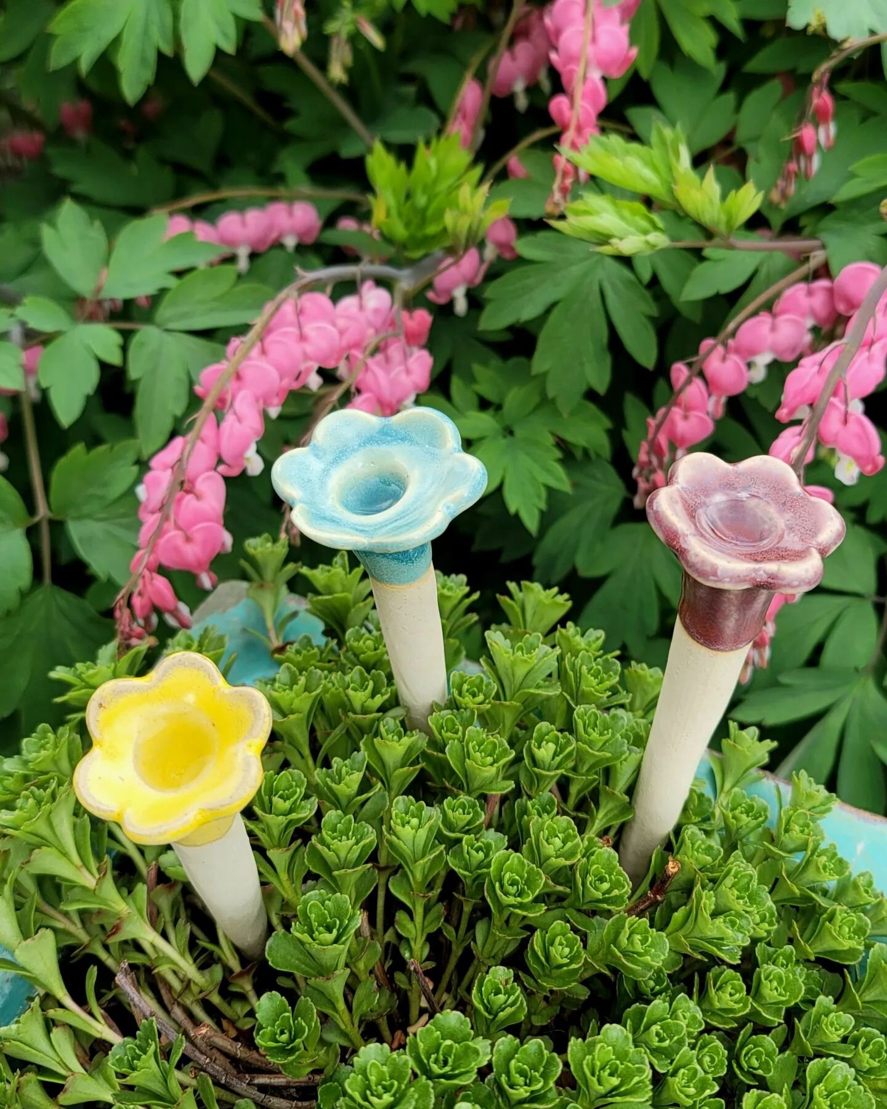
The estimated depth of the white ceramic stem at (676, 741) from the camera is 29.7 centimeters.
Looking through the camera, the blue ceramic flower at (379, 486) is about 29.4 centimeters away.
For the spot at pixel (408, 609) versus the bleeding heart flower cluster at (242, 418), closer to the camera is the spot at pixel (408, 609).
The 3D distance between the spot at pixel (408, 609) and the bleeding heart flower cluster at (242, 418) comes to 14.5 centimeters.
